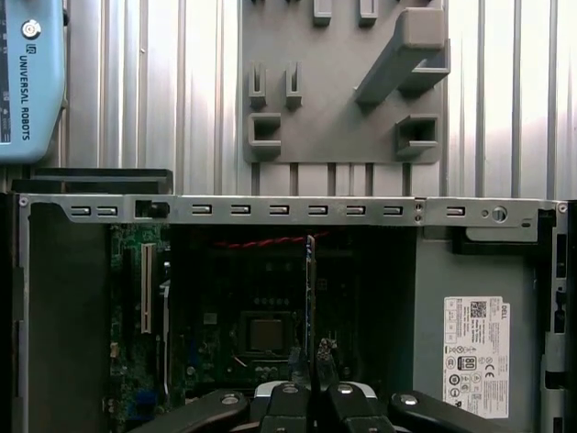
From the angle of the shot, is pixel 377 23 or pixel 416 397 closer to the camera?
pixel 416 397

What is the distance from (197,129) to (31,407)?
0.266 m

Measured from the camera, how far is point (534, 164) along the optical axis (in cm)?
38.6

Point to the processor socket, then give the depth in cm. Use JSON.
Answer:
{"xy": [265, 331], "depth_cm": 35.6}

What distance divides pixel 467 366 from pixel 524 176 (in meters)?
0.251

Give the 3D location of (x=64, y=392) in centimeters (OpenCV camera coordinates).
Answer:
(-17.5, 13.8, 27.9)

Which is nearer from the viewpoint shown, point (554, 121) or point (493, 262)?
point (493, 262)

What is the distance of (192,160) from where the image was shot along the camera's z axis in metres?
0.373

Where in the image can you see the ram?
(310,279)

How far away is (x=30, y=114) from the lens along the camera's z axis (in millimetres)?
335

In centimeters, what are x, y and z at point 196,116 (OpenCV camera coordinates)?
(-9.5, -10.2, 37.4)

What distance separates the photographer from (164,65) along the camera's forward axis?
0.373 meters

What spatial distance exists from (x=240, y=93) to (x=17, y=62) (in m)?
0.208

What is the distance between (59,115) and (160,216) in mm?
233

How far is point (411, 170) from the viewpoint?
0.381 metres

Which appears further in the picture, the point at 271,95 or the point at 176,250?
the point at 271,95

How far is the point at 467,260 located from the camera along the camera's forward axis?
0.741 ft

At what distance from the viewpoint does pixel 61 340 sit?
27.6 cm

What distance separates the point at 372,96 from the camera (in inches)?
14.13
